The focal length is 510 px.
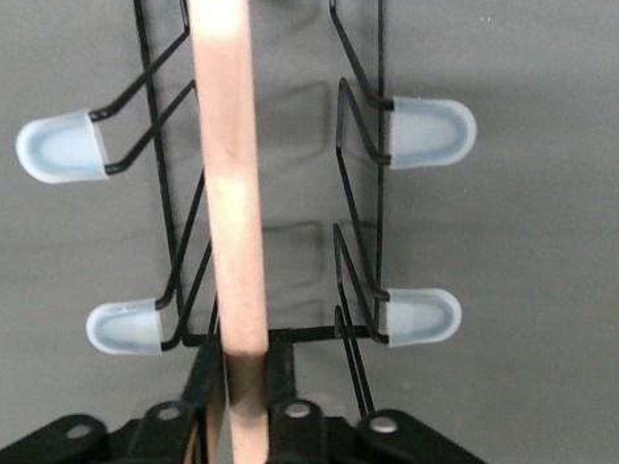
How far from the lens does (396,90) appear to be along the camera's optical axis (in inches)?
11.66

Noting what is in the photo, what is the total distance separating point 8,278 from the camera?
337 millimetres

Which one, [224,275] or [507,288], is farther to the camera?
[507,288]

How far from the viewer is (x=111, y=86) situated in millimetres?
288

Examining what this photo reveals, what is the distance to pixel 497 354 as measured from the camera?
1.237 ft

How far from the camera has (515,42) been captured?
0.944 ft

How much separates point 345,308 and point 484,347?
0.106 meters

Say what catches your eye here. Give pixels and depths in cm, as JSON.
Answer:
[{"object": "rod", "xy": [226, 171], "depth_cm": 12.7}]

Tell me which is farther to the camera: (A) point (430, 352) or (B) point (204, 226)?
(A) point (430, 352)

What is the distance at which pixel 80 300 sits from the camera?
347mm

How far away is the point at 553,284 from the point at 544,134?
0.348 ft

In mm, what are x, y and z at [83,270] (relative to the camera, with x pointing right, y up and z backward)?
(-152, -26, -337)

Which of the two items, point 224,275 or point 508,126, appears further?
point 508,126

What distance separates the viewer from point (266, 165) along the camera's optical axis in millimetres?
312

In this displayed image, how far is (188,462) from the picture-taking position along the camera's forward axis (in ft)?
0.372

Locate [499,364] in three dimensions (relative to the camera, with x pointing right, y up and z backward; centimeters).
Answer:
(13.5, -9.4, -38.0)

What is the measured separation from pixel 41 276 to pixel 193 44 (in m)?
0.279

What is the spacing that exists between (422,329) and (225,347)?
0.066 m
